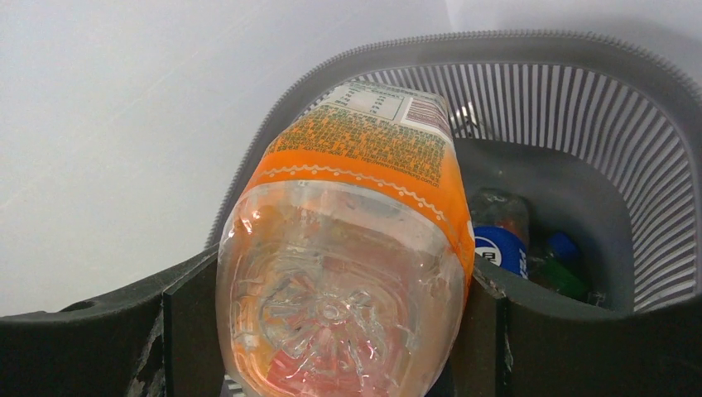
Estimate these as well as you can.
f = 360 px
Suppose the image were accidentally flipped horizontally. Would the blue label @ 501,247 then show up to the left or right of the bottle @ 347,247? left
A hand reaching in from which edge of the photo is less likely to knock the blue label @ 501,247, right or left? left
